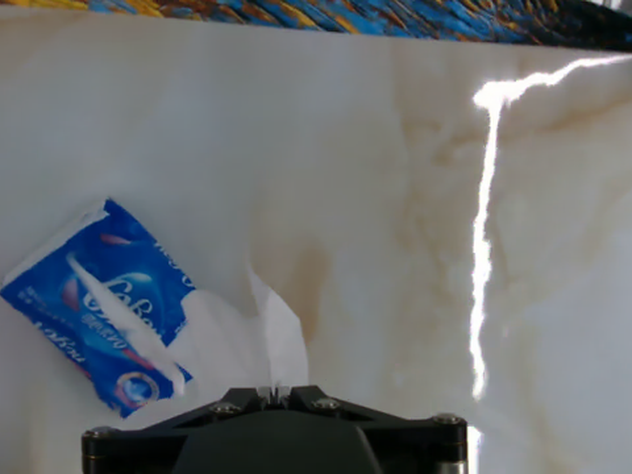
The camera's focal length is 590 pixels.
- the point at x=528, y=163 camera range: 54.6 cm.
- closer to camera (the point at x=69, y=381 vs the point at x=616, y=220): The point at x=69, y=381.
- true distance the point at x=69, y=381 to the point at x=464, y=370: 33.9 cm.
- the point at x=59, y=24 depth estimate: 41.5 cm.
